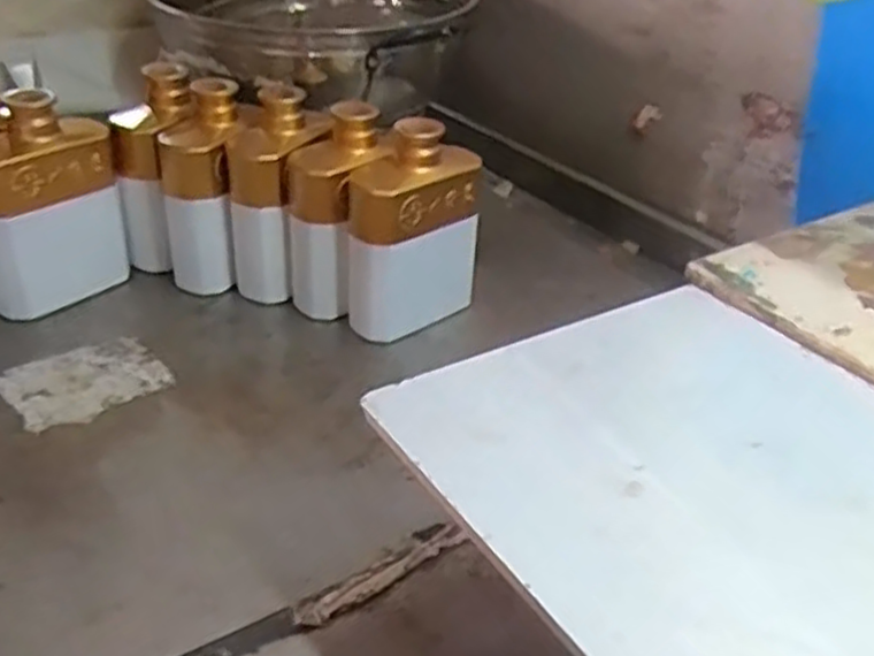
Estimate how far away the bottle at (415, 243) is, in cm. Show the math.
Edges: (408, 116), (404, 337)
Real span ≈ 17.3 cm
Span in pixels = sqrt((408 - 404)^2 + (337 - 116)^2) = 221 px
Focal length ≈ 830 px
Distance = focal length * real span / span in pixels = 830 * 17.3 / 221 = 65.0 cm
